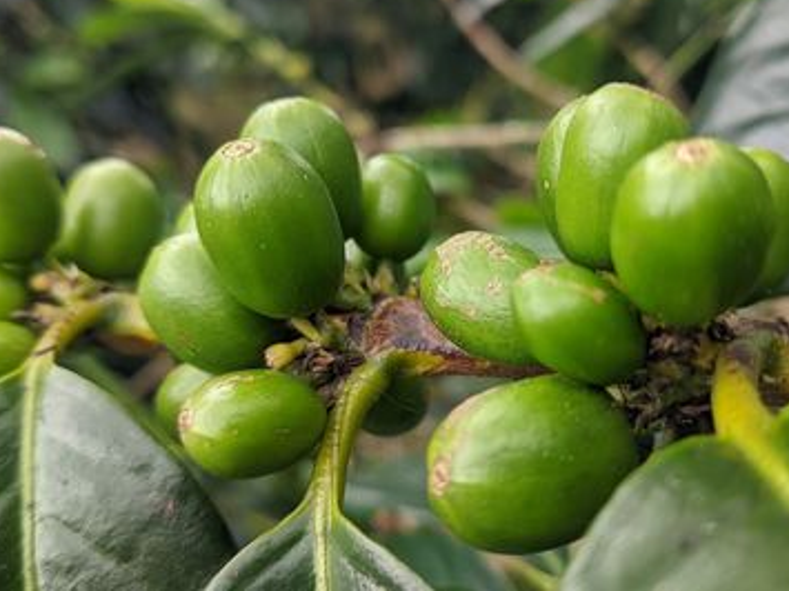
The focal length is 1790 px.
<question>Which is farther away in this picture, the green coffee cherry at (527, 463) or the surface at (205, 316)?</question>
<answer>surface at (205, 316)</answer>
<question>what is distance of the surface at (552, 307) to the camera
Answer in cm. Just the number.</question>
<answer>13.3</answer>
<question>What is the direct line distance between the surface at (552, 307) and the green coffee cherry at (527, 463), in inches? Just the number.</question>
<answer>0.5</answer>
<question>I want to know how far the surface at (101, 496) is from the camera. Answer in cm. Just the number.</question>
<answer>15.3</answer>
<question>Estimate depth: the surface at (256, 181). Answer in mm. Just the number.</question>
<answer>144</answer>
